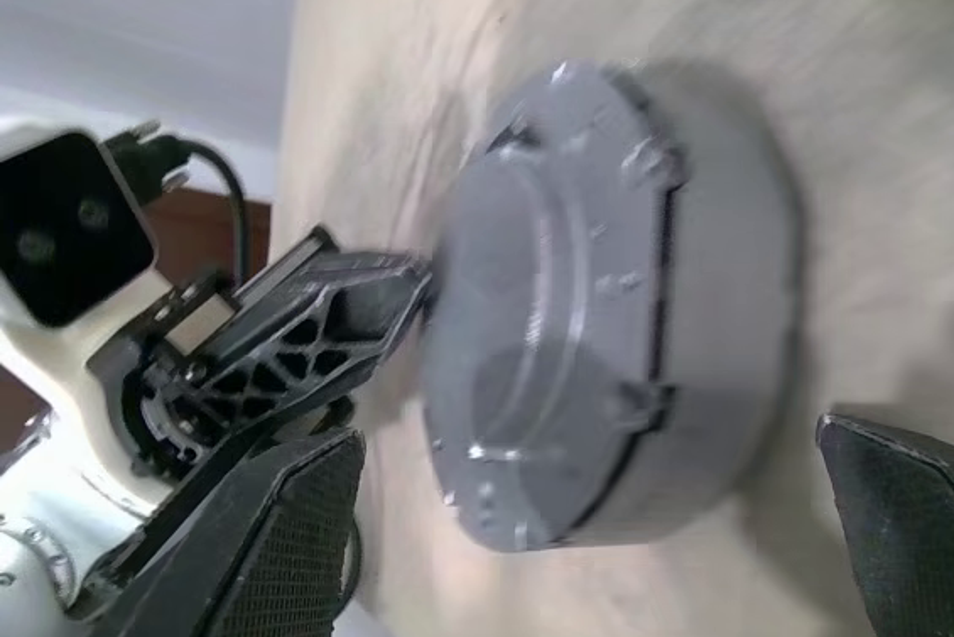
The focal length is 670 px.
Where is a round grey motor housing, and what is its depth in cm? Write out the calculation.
Pixel: (610, 335)
Edges: (591, 543), (629, 74)
Size in pixels = √((629 - 591)² + (543 - 74)²) = 471 px
Actual size ≈ 7.3 cm
Distance = focal length × actual size / size in pixels = 670 × 7.3 / 471 = 10.4 cm
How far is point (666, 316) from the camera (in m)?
0.089
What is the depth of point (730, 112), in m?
0.112
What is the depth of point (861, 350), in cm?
9.5
